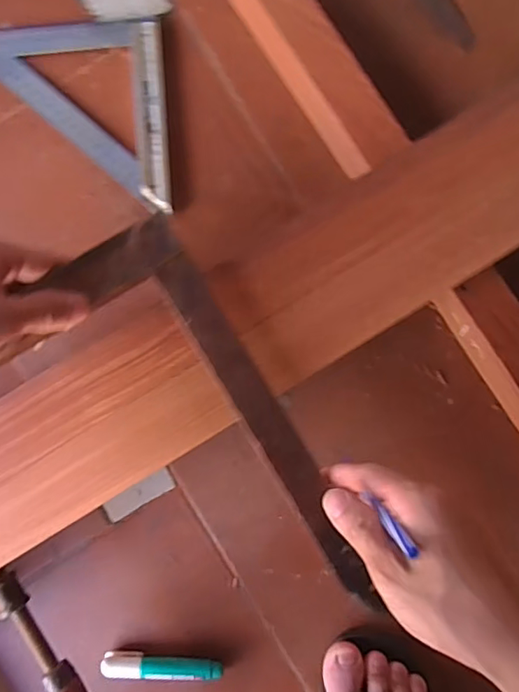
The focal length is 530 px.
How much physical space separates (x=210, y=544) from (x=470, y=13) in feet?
1.77

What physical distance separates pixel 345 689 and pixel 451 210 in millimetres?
395

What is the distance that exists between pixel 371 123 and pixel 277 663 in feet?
1.57

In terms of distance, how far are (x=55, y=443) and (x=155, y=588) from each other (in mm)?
189

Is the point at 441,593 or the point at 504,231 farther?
the point at 504,231

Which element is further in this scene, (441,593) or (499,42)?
(499,42)

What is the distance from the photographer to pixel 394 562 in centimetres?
29.5

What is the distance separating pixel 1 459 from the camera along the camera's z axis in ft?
1.24

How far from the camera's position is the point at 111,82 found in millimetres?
497

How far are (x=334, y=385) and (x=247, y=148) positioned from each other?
232mm

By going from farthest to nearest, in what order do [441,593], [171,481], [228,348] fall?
[171,481] > [228,348] > [441,593]

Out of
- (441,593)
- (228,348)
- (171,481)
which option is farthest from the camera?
(171,481)

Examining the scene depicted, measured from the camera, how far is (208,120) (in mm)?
498

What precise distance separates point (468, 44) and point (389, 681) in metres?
0.57

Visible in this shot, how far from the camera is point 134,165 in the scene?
490mm

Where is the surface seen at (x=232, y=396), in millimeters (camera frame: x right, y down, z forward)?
(-19, 35, 366)

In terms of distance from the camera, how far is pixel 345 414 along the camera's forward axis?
1.591 feet

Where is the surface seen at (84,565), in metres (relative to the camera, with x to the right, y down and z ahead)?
(-0.160, 0.201, 0.478)

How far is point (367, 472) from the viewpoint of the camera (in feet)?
1.13

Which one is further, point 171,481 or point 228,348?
point 171,481

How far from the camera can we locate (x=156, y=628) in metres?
0.48

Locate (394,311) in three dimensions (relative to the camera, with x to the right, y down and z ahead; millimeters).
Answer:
(98, -25, 394)

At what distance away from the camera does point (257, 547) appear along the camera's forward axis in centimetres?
48.3
